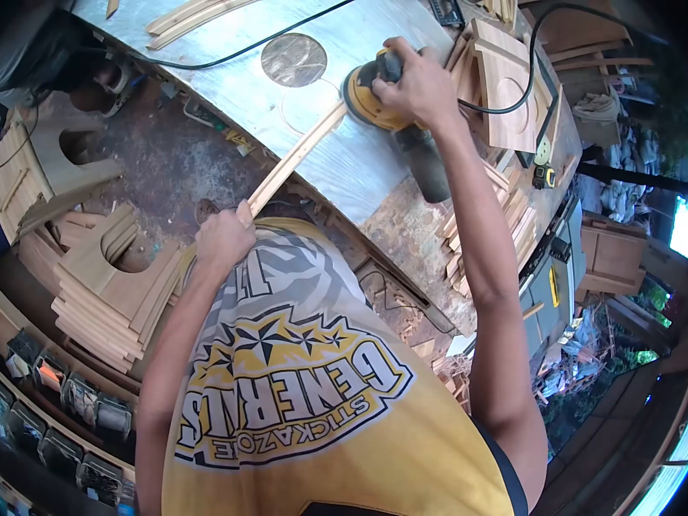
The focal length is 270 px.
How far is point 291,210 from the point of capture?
661 millimetres

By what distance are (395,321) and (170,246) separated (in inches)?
56.32

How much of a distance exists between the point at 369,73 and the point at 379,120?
82mm

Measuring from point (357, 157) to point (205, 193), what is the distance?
0.929 m

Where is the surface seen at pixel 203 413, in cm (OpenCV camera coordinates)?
(-11.4, 12.6, 16.6)

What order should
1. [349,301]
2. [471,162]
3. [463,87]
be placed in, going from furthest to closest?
[463,87] → [349,301] → [471,162]

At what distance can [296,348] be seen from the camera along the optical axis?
239mm

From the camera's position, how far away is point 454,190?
0.298 metres

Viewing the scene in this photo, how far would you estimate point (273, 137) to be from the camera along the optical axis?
1.287 feet

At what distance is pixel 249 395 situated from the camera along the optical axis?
0.594 ft

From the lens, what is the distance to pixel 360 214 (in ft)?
1.614

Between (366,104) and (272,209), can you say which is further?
(272,209)

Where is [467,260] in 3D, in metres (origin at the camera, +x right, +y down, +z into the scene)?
(0.163, 0.002, 0.326)

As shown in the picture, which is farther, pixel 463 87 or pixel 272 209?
pixel 272 209

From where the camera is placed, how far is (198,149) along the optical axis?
3.259ft

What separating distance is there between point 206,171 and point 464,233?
1.128 metres

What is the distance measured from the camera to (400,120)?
0.370 metres

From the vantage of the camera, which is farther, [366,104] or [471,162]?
[366,104]

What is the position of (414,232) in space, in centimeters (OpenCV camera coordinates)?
(15.0, -5.4, 55.2)

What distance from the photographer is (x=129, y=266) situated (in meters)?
0.998

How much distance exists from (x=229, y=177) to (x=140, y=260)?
63.6cm

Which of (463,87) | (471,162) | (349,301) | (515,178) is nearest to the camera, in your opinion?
(471,162)

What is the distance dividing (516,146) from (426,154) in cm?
21.3
